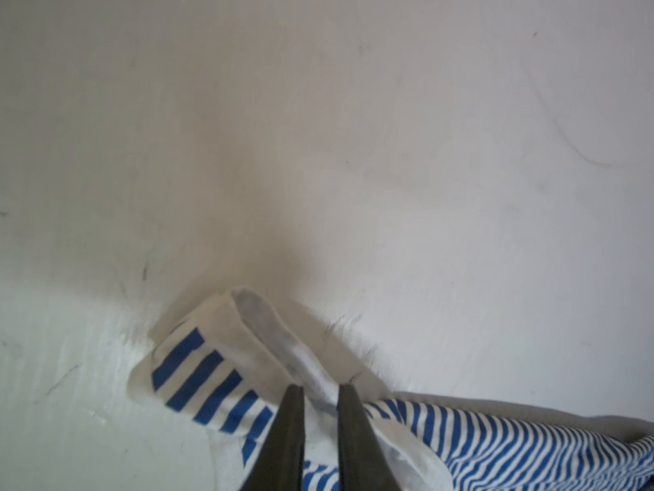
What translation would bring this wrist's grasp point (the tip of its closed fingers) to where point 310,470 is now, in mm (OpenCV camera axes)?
(-7, 54, 42)

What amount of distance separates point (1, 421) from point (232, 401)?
79mm

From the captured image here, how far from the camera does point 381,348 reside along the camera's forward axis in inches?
5.19

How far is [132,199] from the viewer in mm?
87

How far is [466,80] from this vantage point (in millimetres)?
106

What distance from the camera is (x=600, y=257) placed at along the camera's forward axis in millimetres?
155

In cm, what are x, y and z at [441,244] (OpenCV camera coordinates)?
(5.1, -0.1, 12.3)

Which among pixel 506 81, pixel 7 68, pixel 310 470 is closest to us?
pixel 7 68

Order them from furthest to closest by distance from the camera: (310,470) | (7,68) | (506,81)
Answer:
(310,470) → (506,81) → (7,68)

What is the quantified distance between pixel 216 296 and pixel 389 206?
0.244 feet

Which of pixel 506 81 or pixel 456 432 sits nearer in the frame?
pixel 506 81

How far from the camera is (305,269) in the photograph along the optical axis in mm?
111

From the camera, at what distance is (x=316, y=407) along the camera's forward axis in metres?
0.119

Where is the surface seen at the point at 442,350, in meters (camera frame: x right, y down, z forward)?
(0.060, 0.051, 0.143)

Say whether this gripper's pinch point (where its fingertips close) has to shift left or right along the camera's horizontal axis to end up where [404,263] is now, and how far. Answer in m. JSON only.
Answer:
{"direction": "right", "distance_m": 0.036}

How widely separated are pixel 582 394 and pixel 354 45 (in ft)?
0.835

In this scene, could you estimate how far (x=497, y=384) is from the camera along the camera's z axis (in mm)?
163

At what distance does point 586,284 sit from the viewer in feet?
0.521

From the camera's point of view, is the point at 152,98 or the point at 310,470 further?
the point at 310,470

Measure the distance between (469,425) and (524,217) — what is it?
0.363 ft

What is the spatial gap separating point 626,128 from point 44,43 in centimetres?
22.9

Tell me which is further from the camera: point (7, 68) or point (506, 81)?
point (506, 81)

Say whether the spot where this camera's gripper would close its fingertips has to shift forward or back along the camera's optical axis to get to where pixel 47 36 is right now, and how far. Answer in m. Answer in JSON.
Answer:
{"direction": "back", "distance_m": 0.023}

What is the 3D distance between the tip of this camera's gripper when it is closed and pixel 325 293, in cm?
3.9

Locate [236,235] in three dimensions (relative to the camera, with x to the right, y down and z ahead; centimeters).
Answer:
(-3.3, -0.3, 10.0)

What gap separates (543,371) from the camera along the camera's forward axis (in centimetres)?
17.2

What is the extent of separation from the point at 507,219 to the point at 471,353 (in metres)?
0.069
